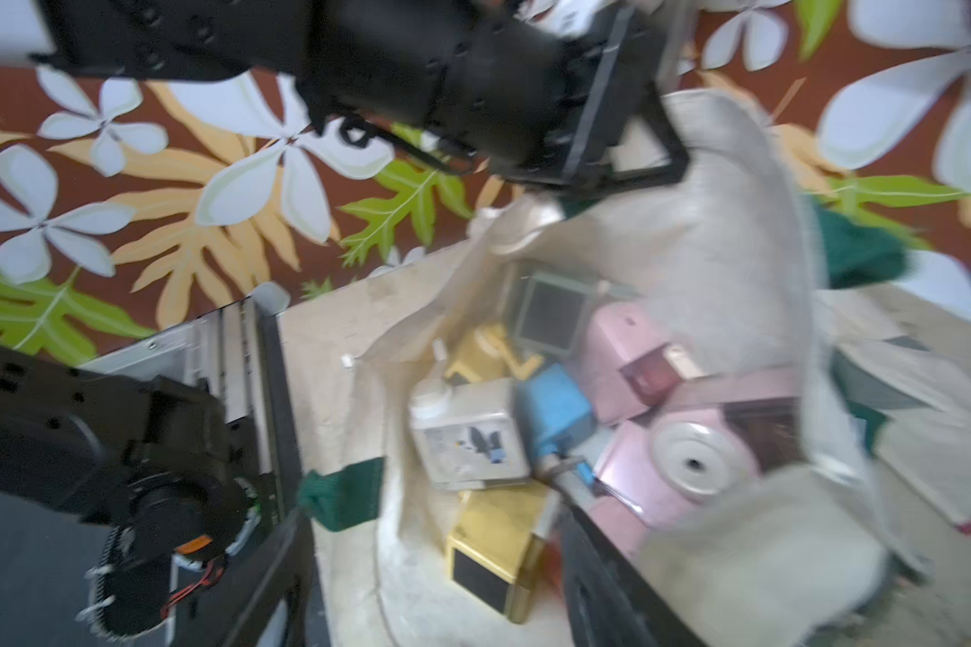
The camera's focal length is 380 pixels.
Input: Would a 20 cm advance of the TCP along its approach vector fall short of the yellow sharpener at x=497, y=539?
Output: no
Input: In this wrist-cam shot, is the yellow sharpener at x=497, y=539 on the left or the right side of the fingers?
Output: right
